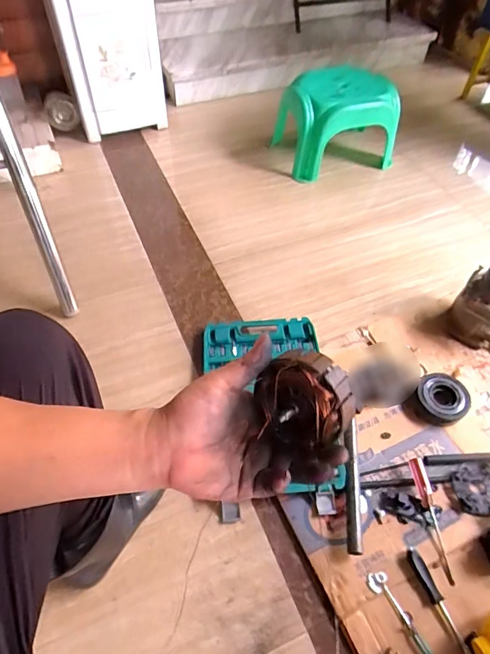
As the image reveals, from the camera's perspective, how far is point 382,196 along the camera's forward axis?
1.396m

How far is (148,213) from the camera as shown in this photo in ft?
4.202

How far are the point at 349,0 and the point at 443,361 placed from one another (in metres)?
1.989

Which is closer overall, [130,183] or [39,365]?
[39,365]

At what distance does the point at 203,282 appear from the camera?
1119mm

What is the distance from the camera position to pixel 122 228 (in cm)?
123.1

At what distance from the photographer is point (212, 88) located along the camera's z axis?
1.743 m

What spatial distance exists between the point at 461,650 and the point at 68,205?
4.472 ft

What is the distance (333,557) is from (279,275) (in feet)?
2.228

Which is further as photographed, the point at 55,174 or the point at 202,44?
the point at 202,44

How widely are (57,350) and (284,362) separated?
0.249 m

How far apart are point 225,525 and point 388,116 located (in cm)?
129.4

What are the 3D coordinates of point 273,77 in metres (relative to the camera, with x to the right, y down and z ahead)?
(0.123, -1.062, 1.846)

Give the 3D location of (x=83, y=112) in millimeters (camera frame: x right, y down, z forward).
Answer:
(-543, -722, 1457)

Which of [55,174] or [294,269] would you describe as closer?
[294,269]

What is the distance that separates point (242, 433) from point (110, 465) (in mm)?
105

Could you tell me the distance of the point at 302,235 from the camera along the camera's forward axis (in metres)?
1.256

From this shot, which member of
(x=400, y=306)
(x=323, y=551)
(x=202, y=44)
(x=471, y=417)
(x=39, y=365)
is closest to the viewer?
(x=39, y=365)

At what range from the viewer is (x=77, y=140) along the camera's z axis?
150.3cm

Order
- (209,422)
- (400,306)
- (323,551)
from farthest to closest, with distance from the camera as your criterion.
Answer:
(400,306), (323,551), (209,422)

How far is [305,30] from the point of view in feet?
6.727

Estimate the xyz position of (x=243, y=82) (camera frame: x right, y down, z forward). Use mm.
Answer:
(-6, -1018, 1805)

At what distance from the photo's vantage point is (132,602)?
0.694 metres
